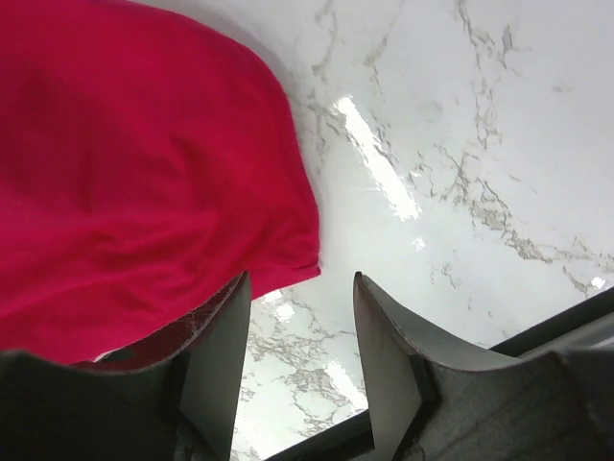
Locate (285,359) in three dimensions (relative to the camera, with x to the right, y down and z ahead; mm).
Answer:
(-14, 88, 256)

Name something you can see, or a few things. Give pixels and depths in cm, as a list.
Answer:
- red hem (313, 271): 22.7 cm

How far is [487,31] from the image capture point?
7.32 inches

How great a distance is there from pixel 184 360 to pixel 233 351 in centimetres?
4.4

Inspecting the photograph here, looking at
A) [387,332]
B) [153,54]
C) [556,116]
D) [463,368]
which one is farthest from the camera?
[556,116]

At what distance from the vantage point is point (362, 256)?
22.9cm

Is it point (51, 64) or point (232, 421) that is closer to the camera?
point (232, 421)

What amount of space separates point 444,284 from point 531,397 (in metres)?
0.210

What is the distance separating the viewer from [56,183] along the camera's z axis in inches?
7.51

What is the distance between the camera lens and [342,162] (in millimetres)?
209

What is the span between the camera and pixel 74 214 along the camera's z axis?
0.646ft

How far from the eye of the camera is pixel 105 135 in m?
0.185

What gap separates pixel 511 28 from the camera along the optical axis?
0.186 m

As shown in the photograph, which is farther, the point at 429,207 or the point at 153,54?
the point at 429,207

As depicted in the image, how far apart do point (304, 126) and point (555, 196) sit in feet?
0.498

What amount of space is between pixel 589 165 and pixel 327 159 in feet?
0.489

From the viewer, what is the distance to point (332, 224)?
0.727 feet

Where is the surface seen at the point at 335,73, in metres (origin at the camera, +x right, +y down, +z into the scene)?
(0.015, -0.081, 0.193)
